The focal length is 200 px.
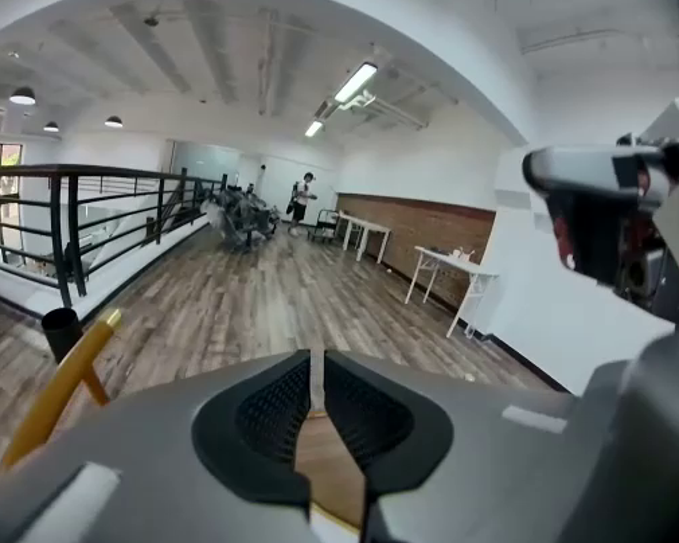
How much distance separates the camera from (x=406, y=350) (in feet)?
5.426

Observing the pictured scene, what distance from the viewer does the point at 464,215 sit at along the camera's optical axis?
2533mm

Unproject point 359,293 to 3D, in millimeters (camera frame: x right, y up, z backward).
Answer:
(255, -279, -2550)

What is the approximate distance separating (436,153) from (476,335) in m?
2.685

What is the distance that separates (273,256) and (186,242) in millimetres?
1398

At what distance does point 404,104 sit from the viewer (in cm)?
290.5

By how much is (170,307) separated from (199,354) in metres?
0.580

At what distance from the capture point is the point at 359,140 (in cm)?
505.9

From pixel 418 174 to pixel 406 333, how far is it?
8.877ft

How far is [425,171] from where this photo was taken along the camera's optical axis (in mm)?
3041

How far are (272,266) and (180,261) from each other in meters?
1.168

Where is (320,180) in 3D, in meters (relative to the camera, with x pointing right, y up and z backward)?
(-0.539, 2.758, -5.761)

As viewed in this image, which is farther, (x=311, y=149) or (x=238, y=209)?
(x=311, y=149)

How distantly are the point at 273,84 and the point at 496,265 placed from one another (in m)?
4.993

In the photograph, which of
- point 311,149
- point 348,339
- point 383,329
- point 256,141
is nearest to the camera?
point 348,339

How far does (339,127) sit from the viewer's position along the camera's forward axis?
4523mm

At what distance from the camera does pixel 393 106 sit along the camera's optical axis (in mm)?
2608

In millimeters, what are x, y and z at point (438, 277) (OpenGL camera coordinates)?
(1474, -103, -2895)

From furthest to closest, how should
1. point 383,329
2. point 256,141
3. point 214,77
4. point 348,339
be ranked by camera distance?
point 256,141, point 214,77, point 383,329, point 348,339

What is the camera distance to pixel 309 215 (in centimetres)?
606.1

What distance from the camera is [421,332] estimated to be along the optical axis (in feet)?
6.520

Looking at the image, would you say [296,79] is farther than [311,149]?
No

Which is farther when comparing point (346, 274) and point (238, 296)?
point (346, 274)
